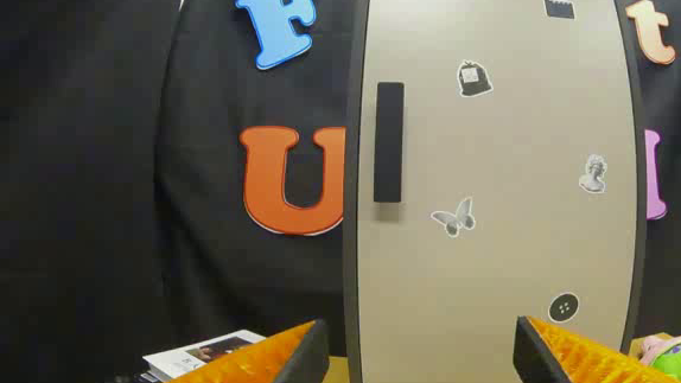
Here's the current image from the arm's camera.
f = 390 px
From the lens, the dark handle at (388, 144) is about 41.9cm away.
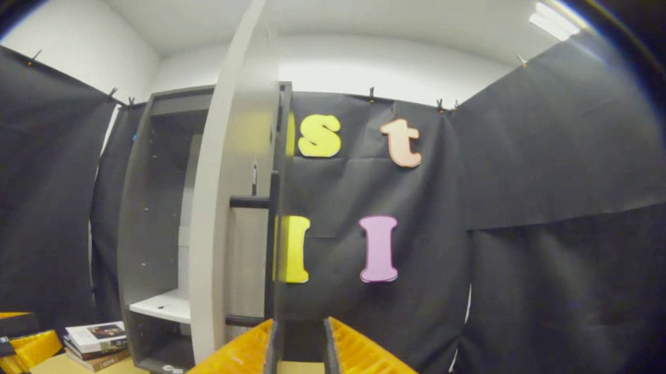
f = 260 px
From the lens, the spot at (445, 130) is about 120.3cm away.
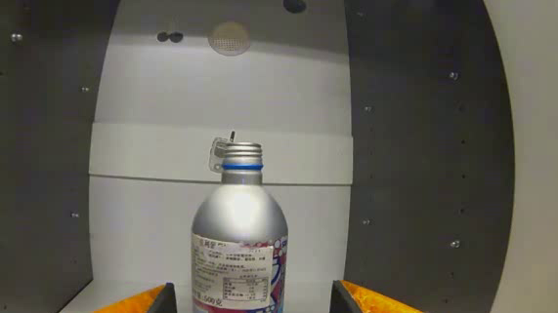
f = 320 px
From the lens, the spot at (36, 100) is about 20.1cm away.
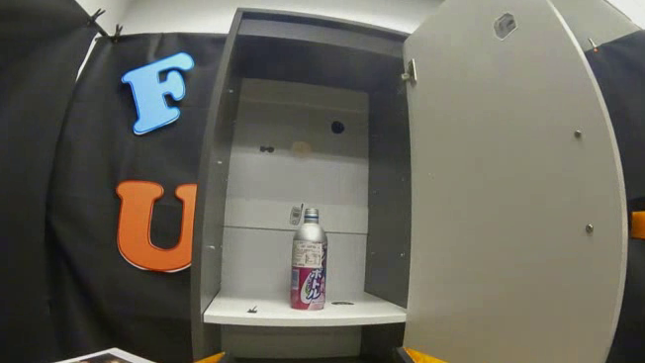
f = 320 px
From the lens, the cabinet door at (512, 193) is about 30.4cm away.
